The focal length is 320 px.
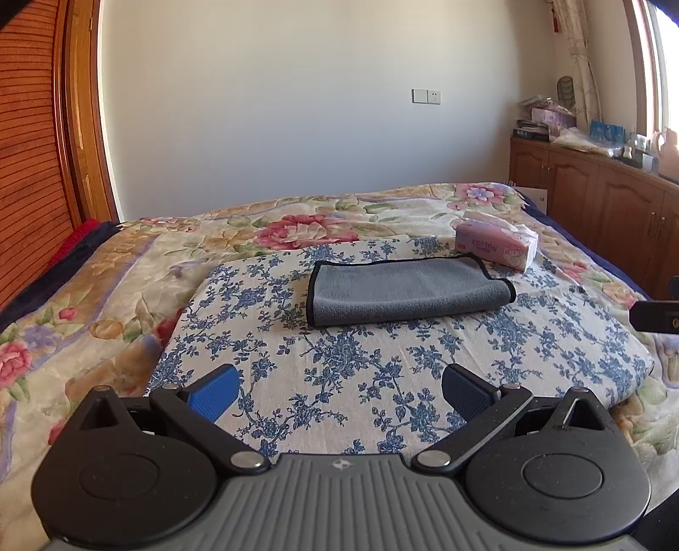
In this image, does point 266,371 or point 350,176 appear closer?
point 266,371

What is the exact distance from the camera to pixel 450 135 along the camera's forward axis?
1.635m

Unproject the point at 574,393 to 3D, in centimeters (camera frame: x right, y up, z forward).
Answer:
(7.8, -3.3, 8.1)

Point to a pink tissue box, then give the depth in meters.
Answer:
[497,246], 0.543 meters

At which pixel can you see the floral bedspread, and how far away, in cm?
(127, 276), 59.3 cm

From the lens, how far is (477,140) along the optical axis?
165.5 cm

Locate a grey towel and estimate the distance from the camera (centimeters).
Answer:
[408, 290], 47.1 centimeters

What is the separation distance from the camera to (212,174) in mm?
1631

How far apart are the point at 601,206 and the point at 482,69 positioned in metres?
1.082

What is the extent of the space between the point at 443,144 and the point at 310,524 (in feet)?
6.432

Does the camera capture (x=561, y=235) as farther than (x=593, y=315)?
Yes

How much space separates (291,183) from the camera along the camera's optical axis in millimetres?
1718

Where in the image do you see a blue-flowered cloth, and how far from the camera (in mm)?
(348, 360), 355 mm

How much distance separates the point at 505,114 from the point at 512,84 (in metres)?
0.227

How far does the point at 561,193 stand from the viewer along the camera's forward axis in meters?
1.307

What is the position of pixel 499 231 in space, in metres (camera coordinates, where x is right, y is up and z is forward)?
(0.294, 0.118, 0.536)

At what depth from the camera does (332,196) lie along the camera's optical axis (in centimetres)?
101.9

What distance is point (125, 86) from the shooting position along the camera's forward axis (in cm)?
123.1

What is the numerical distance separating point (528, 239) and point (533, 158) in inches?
55.18

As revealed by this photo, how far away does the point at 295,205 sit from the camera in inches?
38.62

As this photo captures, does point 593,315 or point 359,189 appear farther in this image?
point 359,189
